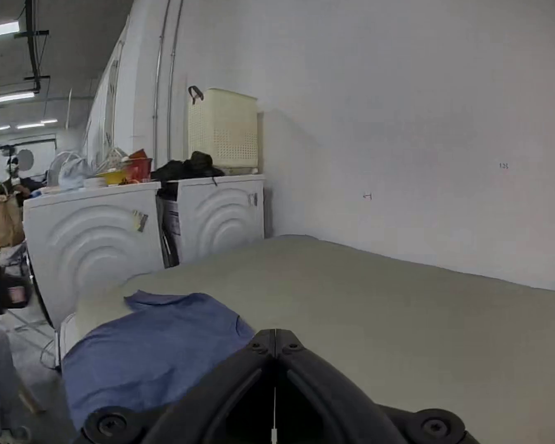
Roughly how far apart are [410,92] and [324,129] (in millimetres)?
496

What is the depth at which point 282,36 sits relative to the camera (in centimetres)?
125.2

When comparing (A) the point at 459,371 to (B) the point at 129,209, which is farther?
(B) the point at 129,209

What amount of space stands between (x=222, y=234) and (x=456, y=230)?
1118 mm

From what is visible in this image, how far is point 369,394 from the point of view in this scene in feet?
1.04

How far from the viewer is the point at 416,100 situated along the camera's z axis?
2.802ft

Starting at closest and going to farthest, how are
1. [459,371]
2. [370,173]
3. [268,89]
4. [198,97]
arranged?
1. [459,371]
2. [370,173]
3. [198,97]
4. [268,89]

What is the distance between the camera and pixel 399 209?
1.00 meters

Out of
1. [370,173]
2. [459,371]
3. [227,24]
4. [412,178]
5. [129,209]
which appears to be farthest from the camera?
[227,24]

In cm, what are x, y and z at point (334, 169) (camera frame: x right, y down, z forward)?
(30.2, -27.8, 120.3)

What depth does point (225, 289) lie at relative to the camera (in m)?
0.71

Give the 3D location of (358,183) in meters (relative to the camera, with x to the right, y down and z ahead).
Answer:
(0.406, -0.197, 1.125)

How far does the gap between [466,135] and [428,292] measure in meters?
0.68

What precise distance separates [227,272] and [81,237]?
0.57 m

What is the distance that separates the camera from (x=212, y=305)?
0.61 metres

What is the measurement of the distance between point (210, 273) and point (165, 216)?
0.42 m

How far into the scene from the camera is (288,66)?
1.27 meters

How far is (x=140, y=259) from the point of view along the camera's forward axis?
33.39 inches

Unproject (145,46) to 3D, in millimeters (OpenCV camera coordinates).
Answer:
(-1093, -1461, 1388)

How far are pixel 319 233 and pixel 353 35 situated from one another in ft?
3.77

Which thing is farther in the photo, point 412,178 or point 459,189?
point 412,178

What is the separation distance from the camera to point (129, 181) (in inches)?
32.89

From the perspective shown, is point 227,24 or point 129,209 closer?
point 129,209
